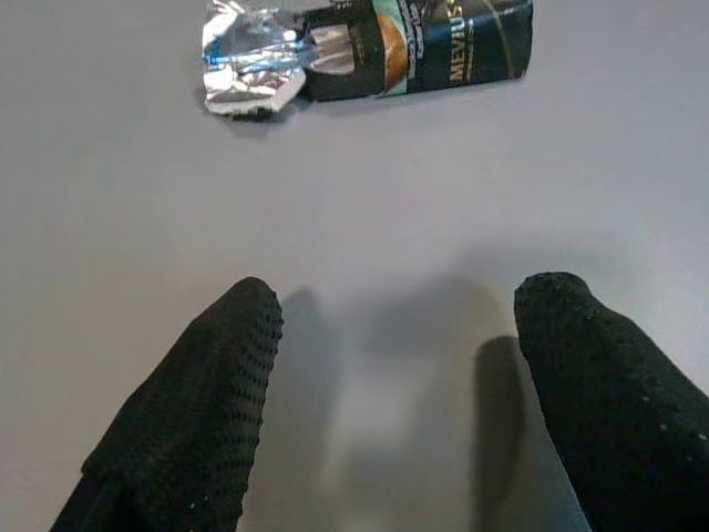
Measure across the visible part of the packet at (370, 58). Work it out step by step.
Physical size ≈ 12.7 cm
Endpoints: (202, 58), (530, 58)
Apparent size = 530 - 202 = 328 px
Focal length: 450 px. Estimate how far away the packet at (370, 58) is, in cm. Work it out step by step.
Distance from the camera = focal length * physical size / apparent size = 450 * 12.7 / 328 = 17.4 cm
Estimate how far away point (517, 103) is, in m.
0.16
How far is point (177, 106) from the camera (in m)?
0.18
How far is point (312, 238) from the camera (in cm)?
13.0
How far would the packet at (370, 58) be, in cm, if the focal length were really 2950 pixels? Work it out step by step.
Distance from the camera = focal length * physical size / apparent size = 2950 * 12.7 / 328 = 114.2 cm
